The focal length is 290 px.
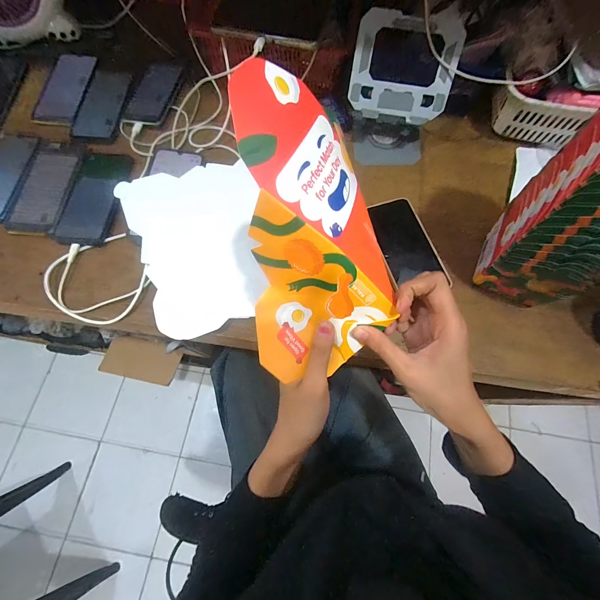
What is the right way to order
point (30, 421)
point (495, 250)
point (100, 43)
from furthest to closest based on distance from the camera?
point (30, 421) → point (100, 43) → point (495, 250)

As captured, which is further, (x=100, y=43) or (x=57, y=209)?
(x=100, y=43)

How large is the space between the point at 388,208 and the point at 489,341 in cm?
24.9

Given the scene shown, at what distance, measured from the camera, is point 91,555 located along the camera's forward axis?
0.926 m

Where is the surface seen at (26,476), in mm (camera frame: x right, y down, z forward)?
(-955, 621, 1037)

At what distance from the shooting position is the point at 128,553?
91.6 cm

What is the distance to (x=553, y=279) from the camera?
0.307m

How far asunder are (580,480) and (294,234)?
139.9cm

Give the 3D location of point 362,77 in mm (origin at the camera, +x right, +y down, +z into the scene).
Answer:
(95, -334, 434)

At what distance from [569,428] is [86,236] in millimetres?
1467

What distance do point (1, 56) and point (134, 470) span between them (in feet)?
3.699

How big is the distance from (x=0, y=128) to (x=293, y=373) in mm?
648

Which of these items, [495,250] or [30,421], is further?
[30,421]

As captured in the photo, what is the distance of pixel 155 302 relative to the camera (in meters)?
0.403

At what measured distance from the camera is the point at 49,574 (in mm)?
924

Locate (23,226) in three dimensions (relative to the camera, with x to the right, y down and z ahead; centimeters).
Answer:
(-41.4, -11.0, 45.1)

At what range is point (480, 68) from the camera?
0.446 metres

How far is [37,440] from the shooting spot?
42.36 inches

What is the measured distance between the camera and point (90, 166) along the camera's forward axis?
0.470 metres

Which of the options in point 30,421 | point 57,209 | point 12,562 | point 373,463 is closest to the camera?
point 57,209

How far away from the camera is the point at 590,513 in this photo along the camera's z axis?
36.28 inches

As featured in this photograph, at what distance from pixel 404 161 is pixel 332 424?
49.1 centimetres

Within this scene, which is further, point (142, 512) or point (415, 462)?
point (142, 512)
